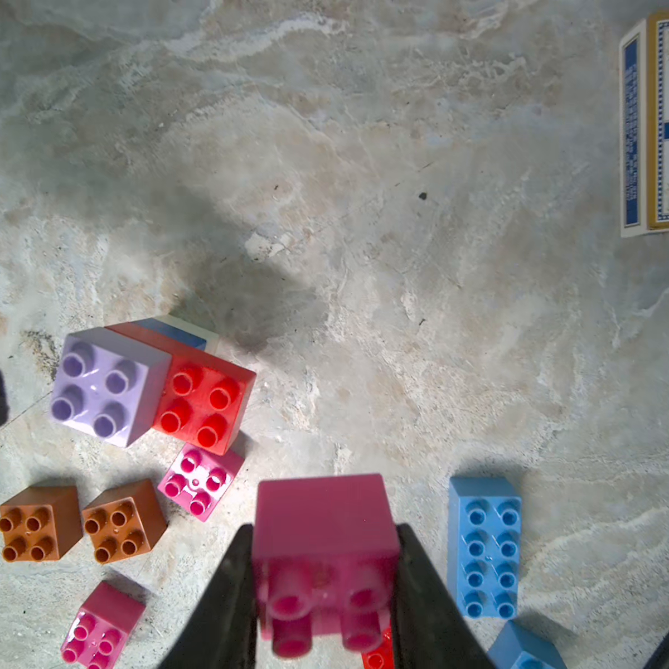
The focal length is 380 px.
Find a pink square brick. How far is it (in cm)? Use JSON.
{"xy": [325, 535], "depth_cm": 8.3}
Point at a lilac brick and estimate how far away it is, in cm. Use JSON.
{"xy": [114, 370], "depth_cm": 13.0}
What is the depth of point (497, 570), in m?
0.193
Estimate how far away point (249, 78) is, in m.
0.191
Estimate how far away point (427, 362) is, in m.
0.202
